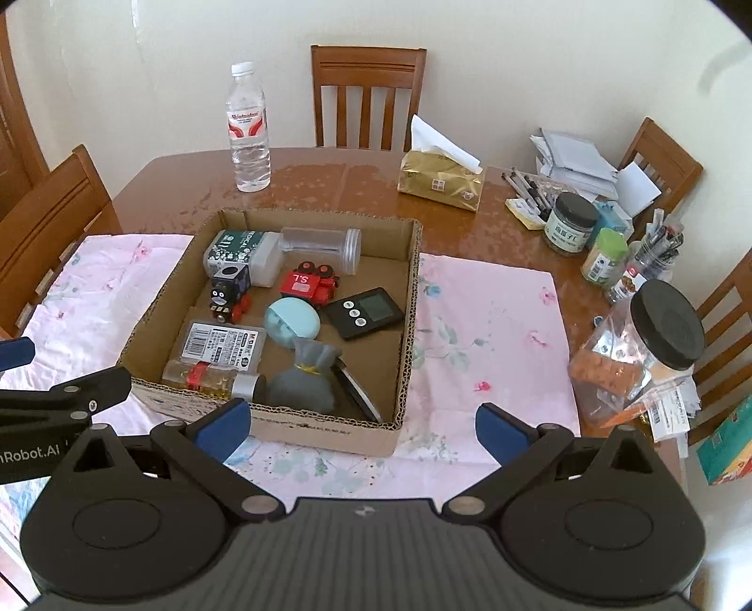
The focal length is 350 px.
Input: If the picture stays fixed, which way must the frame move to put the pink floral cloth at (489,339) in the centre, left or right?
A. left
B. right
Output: B. right
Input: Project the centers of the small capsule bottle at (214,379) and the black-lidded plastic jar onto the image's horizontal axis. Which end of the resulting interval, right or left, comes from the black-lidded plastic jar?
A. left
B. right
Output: B. right
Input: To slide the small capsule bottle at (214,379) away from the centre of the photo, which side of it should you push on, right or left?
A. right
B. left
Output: A. right
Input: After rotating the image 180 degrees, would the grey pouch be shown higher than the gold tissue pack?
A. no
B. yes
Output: B. yes
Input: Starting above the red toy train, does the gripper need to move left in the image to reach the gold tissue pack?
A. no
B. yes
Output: A. no
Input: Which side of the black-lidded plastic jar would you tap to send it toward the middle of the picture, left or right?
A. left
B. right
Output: B. right
